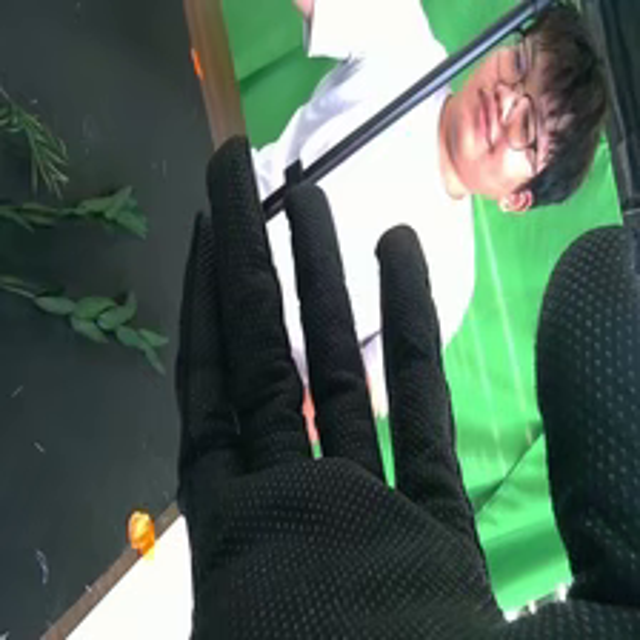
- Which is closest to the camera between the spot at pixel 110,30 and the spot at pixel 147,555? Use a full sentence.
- Comparing the spot at pixel 110,30 with the spot at pixel 147,555, the nearer to the camera is the spot at pixel 147,555.
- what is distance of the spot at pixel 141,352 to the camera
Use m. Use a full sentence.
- The camera is separated from the spot at pixel 141,352 by 0.233 m.
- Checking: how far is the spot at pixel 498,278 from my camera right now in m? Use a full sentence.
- As far as I can tell, the spot at pixel 498,278 is 1.202 m from the camera.
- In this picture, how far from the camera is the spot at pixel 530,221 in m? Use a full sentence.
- The spot at pixel 530,221 lies at roughly 1.171 m from the camera.
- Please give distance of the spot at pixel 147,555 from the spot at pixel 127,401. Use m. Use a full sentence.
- The 3D distance between the spot at pixel 147,555 and the spot at pixel 127,401 comes to 0.058 m.
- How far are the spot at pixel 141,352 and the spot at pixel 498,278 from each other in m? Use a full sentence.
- The distance of the spot at pixel 141,352 from the spot at pixel 498,278 is about 1.253 m.
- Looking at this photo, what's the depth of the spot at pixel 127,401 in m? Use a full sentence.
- The camera's distance to the spot at pixel 127,401 comes out to 0.213 m.
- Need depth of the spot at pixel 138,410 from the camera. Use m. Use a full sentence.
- In camera coordinates, the spot at pixel 138,410 has a depth of 0.220 m.
